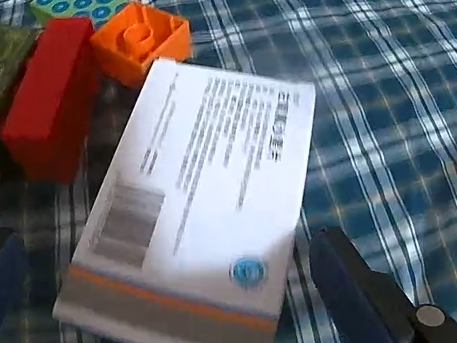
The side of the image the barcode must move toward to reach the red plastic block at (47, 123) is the left.
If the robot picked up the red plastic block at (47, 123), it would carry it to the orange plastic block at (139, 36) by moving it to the right in the frame.
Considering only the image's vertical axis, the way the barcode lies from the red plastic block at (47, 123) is down.
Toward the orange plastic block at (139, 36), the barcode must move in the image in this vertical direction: up.
